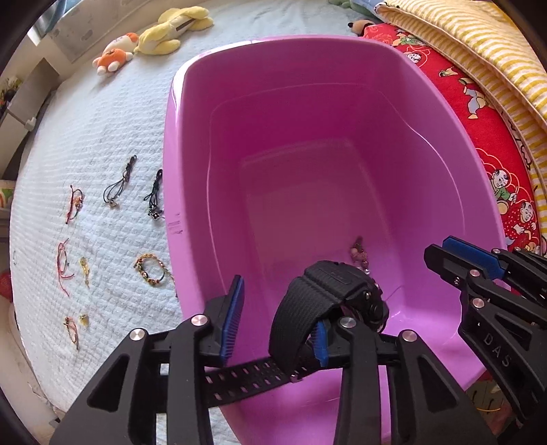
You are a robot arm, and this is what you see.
Give me the depth of point <146, 83>.
[A] 64 centimetres
[B] 36 centimetres
[C] 21 centimetres
[D] 12 centimetres
=> [B]
distance camera point <269, 186>
[A] 7 centimetres
[B] 15 centimetres
[C] 30 centimetres
[D] 3 centimetres
=> [C]
please estimate depth for point <252, 225>
[A] 29 centimetres
[B] 46 centimetres
=> [A]
Using depth, how far is point <252, 225> from point <274, 228>?
[A] 6 centimetres
[B] 3 centimetres
=> [B]
